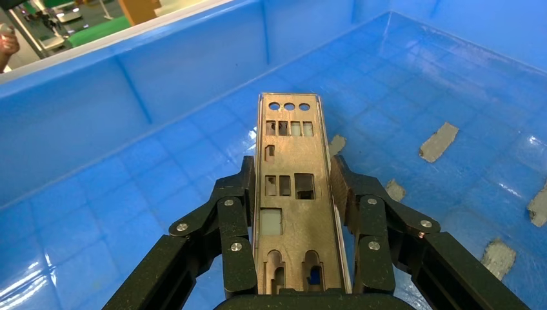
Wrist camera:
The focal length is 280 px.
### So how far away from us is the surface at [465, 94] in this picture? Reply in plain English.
It's about 24.6 cm away.

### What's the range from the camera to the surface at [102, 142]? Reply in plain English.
I'd say 21.9 cm.

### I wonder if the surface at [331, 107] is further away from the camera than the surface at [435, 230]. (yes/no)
Yes

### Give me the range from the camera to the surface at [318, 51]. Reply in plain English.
The depth is 30.0 cm.

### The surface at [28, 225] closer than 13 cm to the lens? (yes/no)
No

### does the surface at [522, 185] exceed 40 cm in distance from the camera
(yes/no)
No

